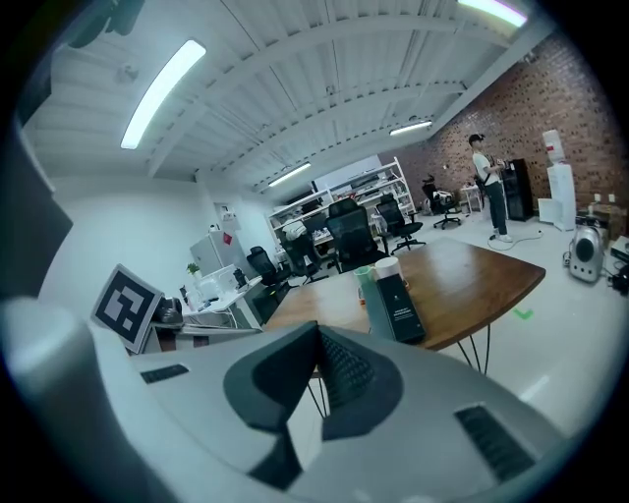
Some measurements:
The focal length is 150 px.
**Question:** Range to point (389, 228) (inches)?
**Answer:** I'd say 91.8 in.

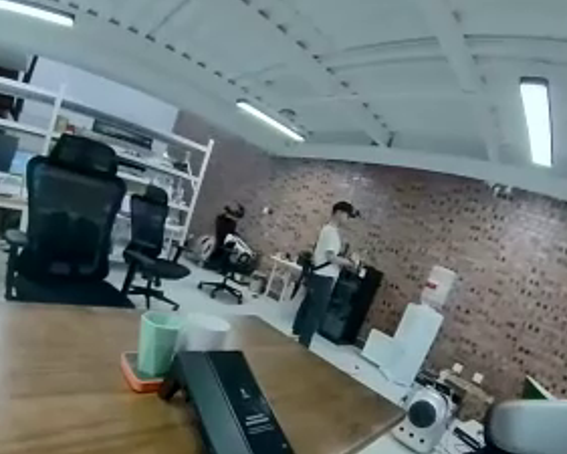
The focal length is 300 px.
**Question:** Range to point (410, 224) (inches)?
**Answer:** I'd say 135.2 in.

